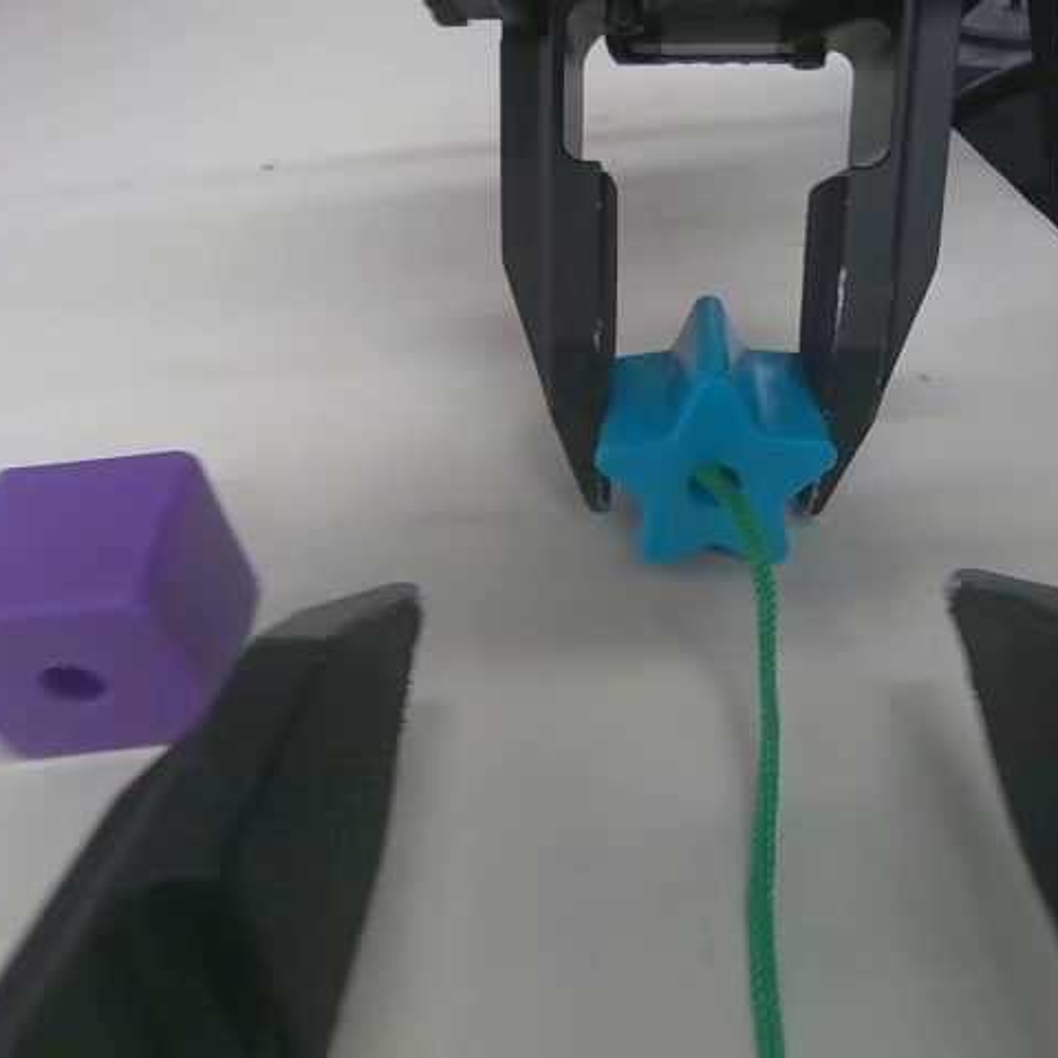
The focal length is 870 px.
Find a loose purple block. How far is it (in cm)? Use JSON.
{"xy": [80, 602], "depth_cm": 10.0}
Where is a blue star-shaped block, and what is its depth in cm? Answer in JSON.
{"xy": [706, 450], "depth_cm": 12.1}
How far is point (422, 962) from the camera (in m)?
0.095
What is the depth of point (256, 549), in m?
0.145
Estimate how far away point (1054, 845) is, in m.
0.078
